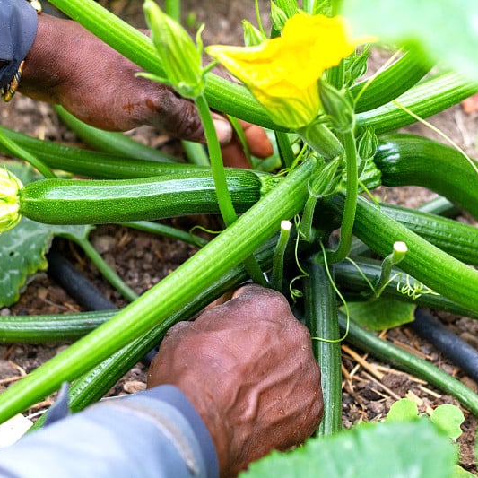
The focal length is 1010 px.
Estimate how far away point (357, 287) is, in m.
0.765
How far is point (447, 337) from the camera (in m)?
0.802
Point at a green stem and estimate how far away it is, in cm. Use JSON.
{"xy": [143, 310], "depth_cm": 60.6}
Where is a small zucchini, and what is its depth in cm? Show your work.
Pixel: (135, 198)
Edges: (21, 205), (270, 187)
Size in pixels = sqrt((270 - 21)^2 + (205 - 187)^2) = 250 px
Real size ≈ 17.5 cm
Depth = focal length * real size / size in pixels = 1010 * 17.5 / 250 = 70.7 cm
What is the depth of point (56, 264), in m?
0.848
